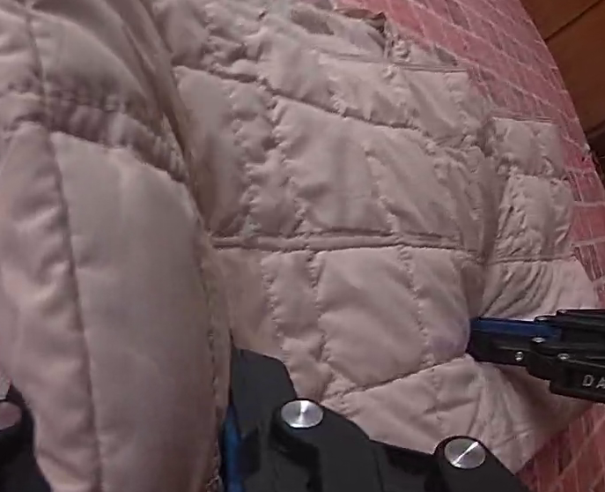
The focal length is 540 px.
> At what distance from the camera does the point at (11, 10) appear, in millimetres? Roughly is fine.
79
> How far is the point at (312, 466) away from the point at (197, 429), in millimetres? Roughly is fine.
20
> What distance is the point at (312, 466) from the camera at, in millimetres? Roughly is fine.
83
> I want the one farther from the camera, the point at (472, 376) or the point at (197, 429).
point at (472, 376)
